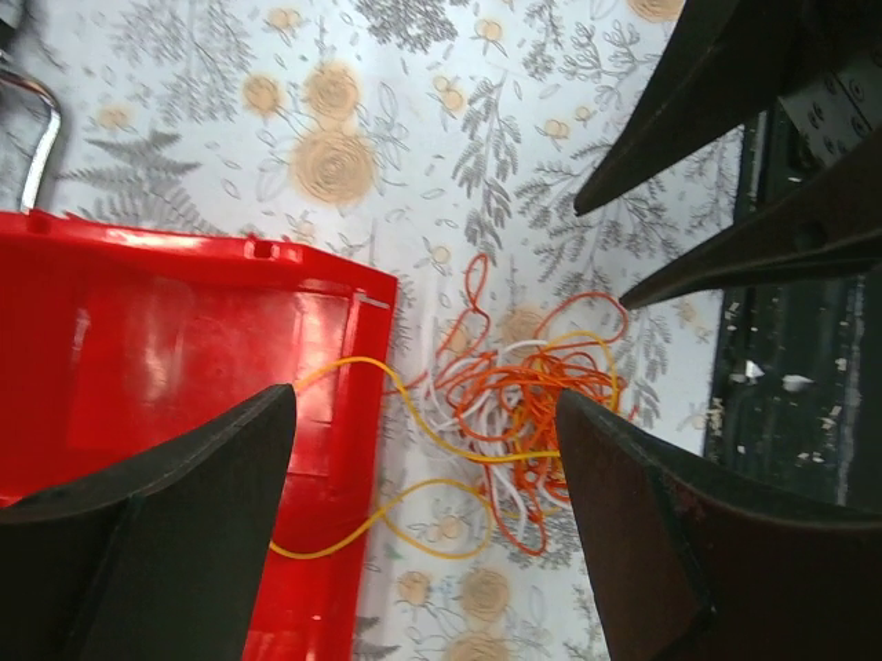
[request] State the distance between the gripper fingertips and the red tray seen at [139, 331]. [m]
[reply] 0.207 metres
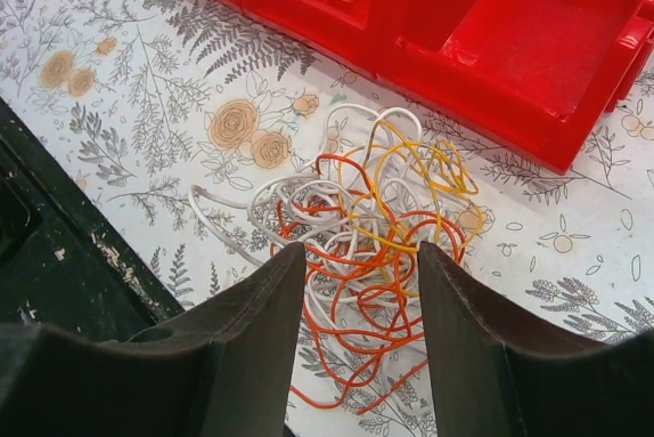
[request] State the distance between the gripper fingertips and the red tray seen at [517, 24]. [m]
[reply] 0.204 metres
